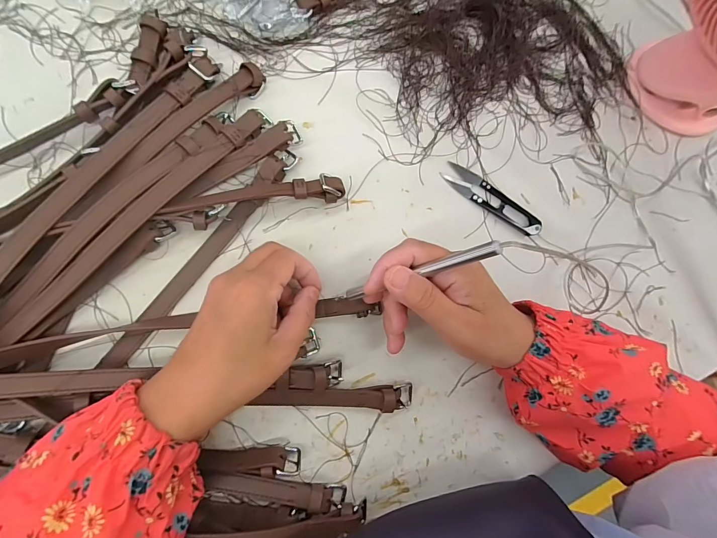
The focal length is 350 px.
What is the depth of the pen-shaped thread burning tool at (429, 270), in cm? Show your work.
Edge pixels: (336, 299), (501, 245)
Actual span across the view ≈ 12.2 cm
Apparent span = sqrt((501 - 336)^2 + (299 - 245)^2) = 174 px
Distance = focal length * actual span / apparent span = 350 * 12.2 / 174 = 24.5 cm
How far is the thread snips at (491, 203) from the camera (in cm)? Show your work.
Edge pixels: (441, 174), (538, 234)
Actual span across the view ≈ 10.5 cm
Apparent span = sqrt((538 - 441)^2 + (234 - 174)^2) = 114 px
Distance = focal length * actual span / apparent span = 350 * 10.5 / 114 = 32.2 cm
